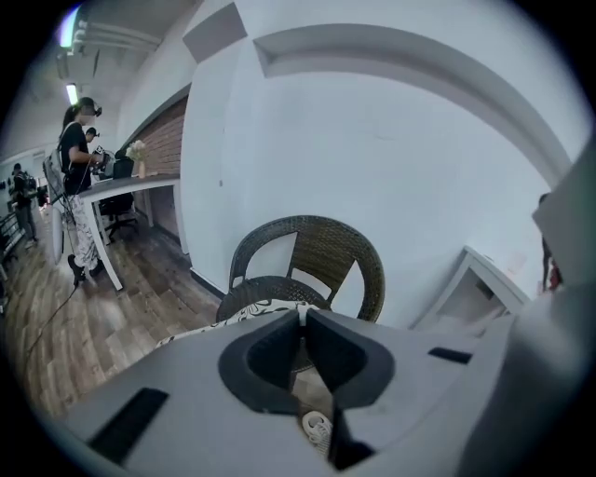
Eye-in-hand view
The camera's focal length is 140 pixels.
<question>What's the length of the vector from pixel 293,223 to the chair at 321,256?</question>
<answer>194 millimeters.</answer>
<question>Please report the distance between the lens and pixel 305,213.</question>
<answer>645 millimeters.</answer>
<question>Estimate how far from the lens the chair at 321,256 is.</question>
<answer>598 millimeters.</answer>
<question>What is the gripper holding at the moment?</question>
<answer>The gripper doesn't appear to be holding anything.</answer>
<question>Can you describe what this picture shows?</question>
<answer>A fisheye view from a gripper shows a white-walled room with a dark woven chair ahead, and people standing near a desk on a wood-look floor to the left.</answer>
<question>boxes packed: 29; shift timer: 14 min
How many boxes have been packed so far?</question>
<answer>29 boxes have been packed.</answer>
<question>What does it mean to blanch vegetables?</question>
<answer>Boil them briefly, then cool them quickly.</answer>
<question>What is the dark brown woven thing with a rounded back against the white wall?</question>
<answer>It is a chair.</answer>
